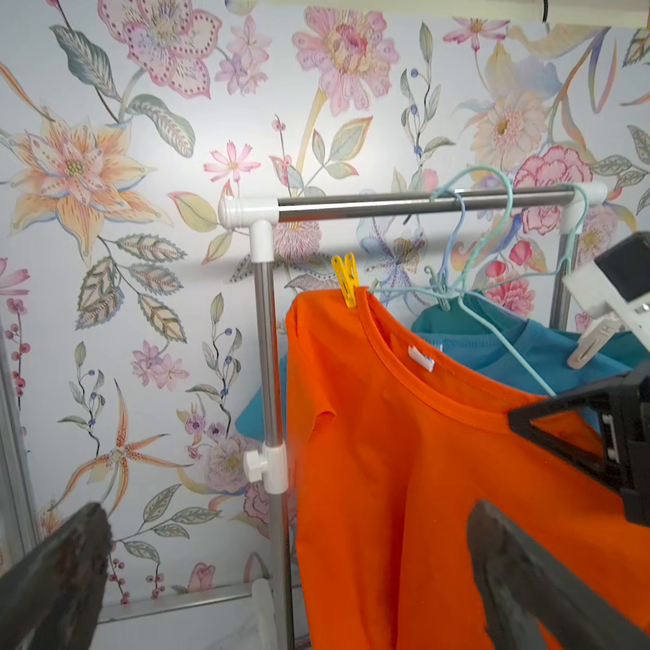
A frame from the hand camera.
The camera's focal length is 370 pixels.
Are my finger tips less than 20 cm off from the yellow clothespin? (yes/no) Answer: no
